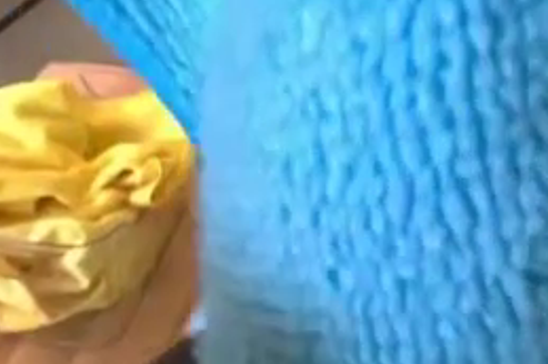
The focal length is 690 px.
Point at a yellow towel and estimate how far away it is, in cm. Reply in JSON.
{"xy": [49, 187], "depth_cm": 47.1}
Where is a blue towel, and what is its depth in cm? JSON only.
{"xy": [464, 30], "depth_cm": 5.4}
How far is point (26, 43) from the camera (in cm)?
292.2
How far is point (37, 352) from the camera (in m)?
0.489
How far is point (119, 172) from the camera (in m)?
0.487
